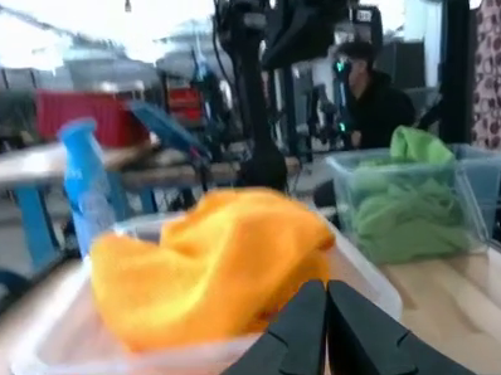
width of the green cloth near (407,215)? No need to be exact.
I'd estimate 15cm.

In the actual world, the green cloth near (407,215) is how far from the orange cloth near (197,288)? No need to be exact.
The distance is about 45cm.

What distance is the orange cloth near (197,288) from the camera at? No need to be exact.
23cm or so.

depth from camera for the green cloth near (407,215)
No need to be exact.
61cm or so.

